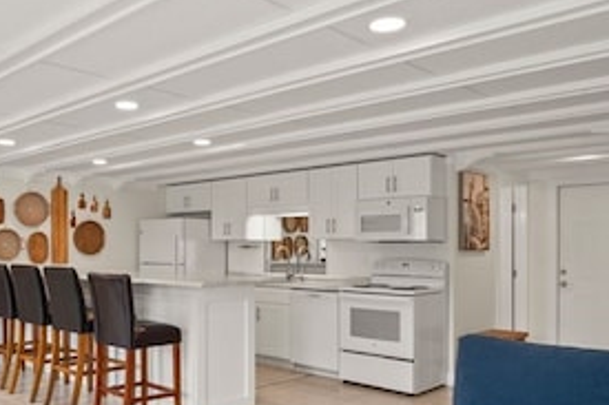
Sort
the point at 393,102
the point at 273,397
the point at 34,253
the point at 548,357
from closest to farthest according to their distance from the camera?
the point at 548,357, the point at 393,102, the point at 273,397, the point at 34,253

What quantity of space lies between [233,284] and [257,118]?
1.18 meters

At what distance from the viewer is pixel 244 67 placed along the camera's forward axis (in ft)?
10.8

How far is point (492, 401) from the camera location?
109 inches

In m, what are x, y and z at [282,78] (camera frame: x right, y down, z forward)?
(-0.15, -0.66, 3.52)

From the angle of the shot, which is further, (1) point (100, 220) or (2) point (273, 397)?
(1) point (100, 220)

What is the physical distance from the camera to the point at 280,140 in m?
5.10

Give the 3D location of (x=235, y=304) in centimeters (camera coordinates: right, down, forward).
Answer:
(-53, 77, 450)

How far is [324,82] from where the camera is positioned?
353 cm

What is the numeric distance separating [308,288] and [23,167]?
3.26 meters

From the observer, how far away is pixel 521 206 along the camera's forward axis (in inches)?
268

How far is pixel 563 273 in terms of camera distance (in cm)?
662

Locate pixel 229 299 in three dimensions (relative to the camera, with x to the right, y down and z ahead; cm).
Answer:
(-57, 73, 445)

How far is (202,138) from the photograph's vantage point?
491cm

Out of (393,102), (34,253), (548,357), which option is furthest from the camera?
(34,253)

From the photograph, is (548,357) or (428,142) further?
(428,142)

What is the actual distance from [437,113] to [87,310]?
2.78m

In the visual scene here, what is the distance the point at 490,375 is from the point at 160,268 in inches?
204

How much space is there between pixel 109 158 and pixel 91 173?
117 cm

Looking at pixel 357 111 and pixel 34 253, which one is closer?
pixel 357 111

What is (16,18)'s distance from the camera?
99.2 inches

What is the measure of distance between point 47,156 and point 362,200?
3.01 metres

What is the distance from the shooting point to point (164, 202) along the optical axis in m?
7.98
